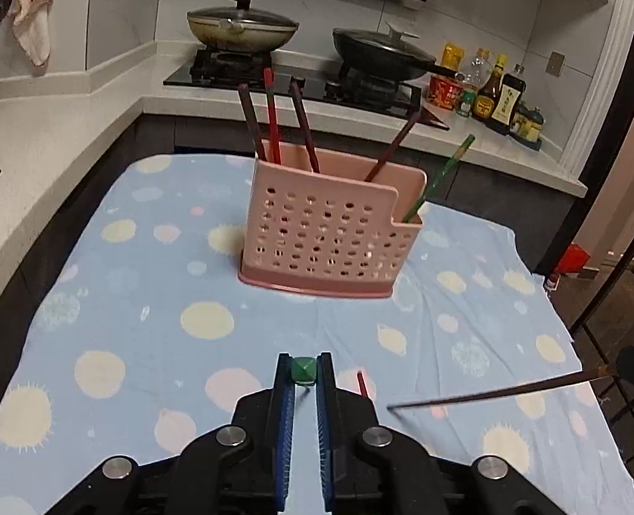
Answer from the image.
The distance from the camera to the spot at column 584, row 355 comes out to 149.4 centimeters.
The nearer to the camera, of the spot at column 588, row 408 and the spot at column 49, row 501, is the spot at column 49, row 501.
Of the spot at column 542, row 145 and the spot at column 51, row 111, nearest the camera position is the spot at column 51, row 111.
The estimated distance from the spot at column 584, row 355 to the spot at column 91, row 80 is 223.4 centimeters.
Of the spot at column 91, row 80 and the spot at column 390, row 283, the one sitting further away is the spot at column 91, row 80.
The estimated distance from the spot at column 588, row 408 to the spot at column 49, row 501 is 58.8 centimeters.
